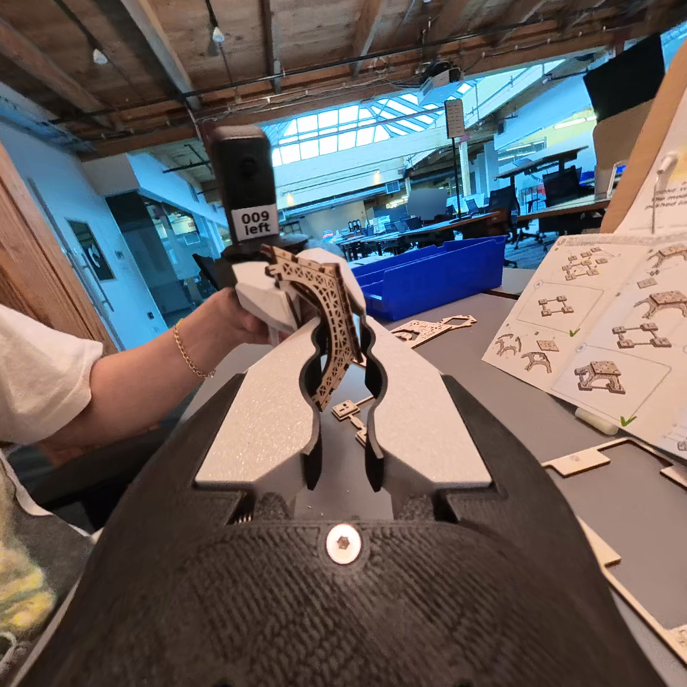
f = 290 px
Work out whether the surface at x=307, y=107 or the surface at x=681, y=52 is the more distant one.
When the surface at x=307, y=107 and the surface at x=681, y=52 are compared by camera distance, the farther is the surface at x=307, y=107.
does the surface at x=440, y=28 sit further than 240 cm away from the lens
yes
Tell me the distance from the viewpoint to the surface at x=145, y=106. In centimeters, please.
The surface at x=145, y=106 lies at roughly 374 cm from the camera.
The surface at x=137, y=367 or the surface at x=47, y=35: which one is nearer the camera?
Between the surface at x=137, y=367 and the surface at x=47, y=35, the one closer to the camera is the surface at x=137, y=367.
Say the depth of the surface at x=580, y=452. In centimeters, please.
The depth of the surface at x=580, y=452 is 20 cm.
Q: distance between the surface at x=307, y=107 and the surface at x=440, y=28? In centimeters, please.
Between the surface at x=307, y=107 and the surface at x=440, y=28, the distance is 213 cm.
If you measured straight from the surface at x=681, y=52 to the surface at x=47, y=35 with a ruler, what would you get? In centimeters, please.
The vector from the surface at x=681, y=52 to the surface at x=47, y=35 has a length of 485 cm.
